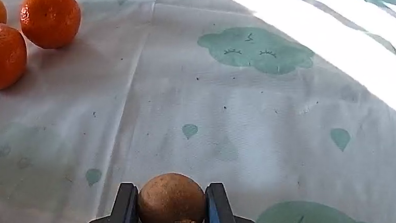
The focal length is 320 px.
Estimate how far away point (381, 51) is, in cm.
18.9
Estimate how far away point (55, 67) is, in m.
0.18
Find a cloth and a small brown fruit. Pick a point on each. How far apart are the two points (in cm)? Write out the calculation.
Cloth: at (380, 50), depth ~ 18.9 cm
Small brown fruit: at (170, 211), depth ~ 10.4 cm
Difference across the image ~ 16.9 cm
Depth difference = 18.9 - 10.4 = 8.5 cm
Distance = sqrt(difference across the image**2 + depth difference**2) = sqrt(16.9**2 + 8.5**2) = 18.9 cm
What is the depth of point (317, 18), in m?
0.21
